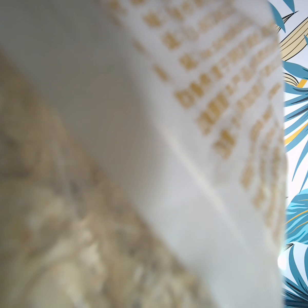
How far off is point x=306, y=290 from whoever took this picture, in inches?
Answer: Roughly 21.7 in.
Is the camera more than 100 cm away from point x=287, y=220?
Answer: no
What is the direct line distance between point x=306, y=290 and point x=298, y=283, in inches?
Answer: Around 1.4 in, point to point.
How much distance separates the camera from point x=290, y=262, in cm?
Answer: Roughly 54.5 cm from the viewpoint.
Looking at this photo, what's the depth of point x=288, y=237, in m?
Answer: The camera is 0.528 m from point x=288, y=237.
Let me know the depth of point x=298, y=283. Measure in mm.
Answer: Somewhere near 554 mm.
